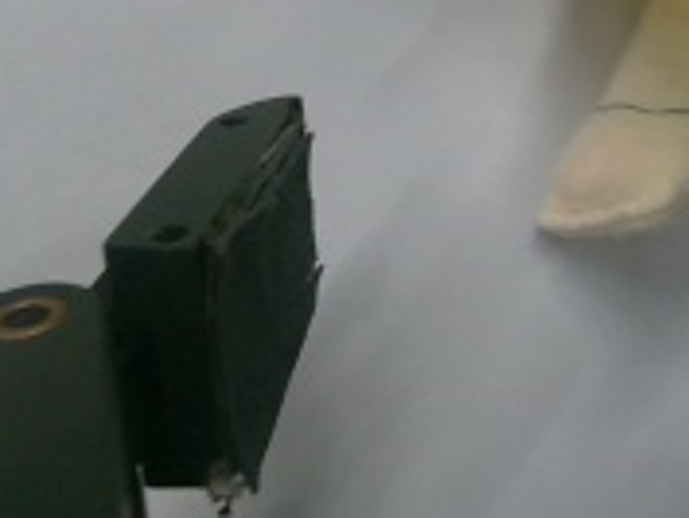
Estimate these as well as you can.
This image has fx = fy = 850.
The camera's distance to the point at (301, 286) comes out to 9 cm.
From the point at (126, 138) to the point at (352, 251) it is 4 cm.
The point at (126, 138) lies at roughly 14 cm from the camera.
